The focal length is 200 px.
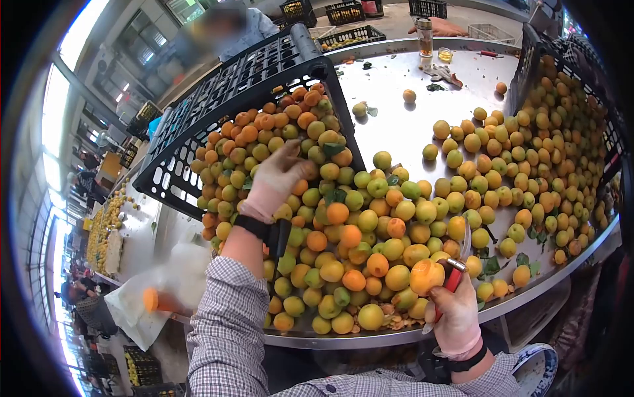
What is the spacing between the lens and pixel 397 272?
0.33 m

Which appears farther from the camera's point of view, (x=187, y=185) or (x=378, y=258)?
(x=187, y=185)

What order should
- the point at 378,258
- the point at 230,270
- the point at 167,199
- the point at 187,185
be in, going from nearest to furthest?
the point at 230,270, the point at 378,258, the point at 167,199, the point at 187,185

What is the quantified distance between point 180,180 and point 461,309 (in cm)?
64.8

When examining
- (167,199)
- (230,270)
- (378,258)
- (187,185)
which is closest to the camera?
(230,270)

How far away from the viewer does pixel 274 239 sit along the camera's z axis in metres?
0.34

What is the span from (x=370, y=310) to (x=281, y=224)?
0.23 metres

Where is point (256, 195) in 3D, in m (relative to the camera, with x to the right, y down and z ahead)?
(-0.116, -0.017, 0.327)

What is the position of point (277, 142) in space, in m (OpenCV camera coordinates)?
(-0.119, -0.154, 0.472)

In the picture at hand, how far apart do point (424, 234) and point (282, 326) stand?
35.6 centimetres

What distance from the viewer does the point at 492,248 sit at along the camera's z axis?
335 millimetres

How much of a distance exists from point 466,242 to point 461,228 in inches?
4.47

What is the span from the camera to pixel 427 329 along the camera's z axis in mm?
250

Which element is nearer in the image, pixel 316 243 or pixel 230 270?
pixel 230 270

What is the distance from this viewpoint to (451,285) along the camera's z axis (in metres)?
0.24

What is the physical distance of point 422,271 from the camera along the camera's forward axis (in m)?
0.24

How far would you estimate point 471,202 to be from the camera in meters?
0.36

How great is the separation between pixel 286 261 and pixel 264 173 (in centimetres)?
19.6

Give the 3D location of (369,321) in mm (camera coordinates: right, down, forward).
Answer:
(79, 208, 317)

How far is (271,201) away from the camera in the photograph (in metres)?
0.33

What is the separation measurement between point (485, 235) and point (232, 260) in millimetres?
474

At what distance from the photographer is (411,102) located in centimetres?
53.6

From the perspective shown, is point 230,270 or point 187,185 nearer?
point 230,270
